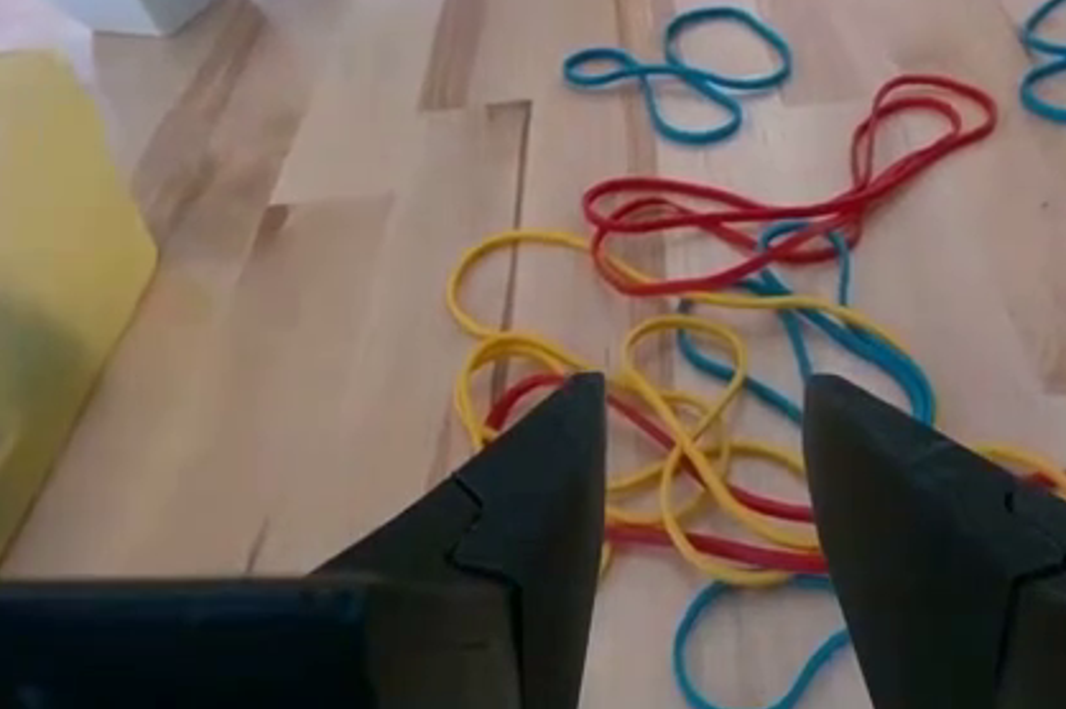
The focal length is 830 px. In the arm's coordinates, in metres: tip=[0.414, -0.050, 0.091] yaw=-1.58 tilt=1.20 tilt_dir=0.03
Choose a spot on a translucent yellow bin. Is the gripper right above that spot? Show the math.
Translucent yellow bin: at (3, 266)
Going straight down, the gripper lands at: (718, 660)
Gap right in the image ≈ -0.164 m
Gap up in the image ≈ 0.075 m
Image right, in the arm's axes = (cos(yaw), sin(yaw)) = (cos(-1.58), sin(-1.58)) = (-0.009, -1.000)
Image up, in the arm's axes = (-sin(yaw), cos(yaw)) = (1.000, -0.009)
Move = gap right × image right + gap up × image up = -0.164 × (-0.009, -1.000) + 0.075 × (1.000, -0.009) = (0.076, 0.163) m
New position = tip + move = (0.414, -0.050) + (0.076, 0.163) = (0.490, 0.113) m
Length of the move = √(0.076² + 0.163²) = 0.180 m
Lined up (within 0.02 m)? 0.180 ≥ 0.02, so no
